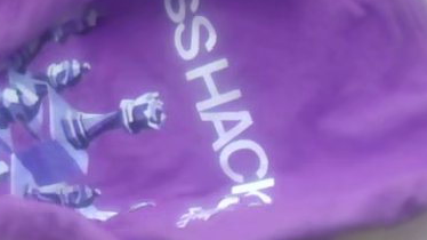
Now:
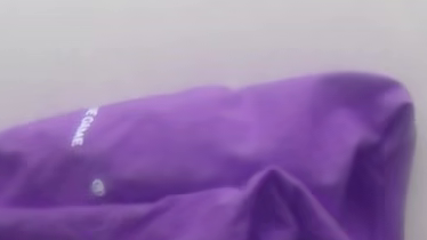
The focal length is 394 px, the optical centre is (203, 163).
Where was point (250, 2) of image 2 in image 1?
out of view
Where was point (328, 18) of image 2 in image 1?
out of view
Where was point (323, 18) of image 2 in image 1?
out of view
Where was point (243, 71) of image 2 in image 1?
out of view
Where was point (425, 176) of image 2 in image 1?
out of view
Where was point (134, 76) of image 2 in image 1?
out of view
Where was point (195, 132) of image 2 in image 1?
out of view
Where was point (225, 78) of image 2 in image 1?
out of view
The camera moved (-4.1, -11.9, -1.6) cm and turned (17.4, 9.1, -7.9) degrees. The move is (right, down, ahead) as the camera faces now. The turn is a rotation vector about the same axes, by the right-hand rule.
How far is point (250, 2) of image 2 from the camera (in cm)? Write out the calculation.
In image 1: out of view, so can't triangulate
Estimated depth ≈ 23.9 cm
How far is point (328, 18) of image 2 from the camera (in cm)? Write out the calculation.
In image 1: out of view, so can't triangulate
Estimated depth ≈ 22.6 cm
